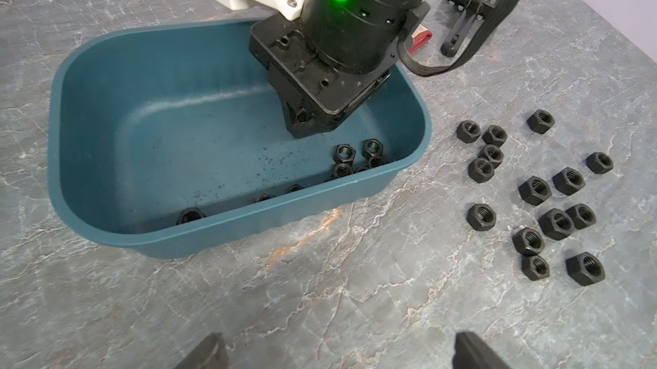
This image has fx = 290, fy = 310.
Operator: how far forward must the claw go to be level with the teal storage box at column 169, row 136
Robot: 179 millimetres
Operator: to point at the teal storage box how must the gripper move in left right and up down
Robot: Left: 144 millimetres, then up: 7 millimetres
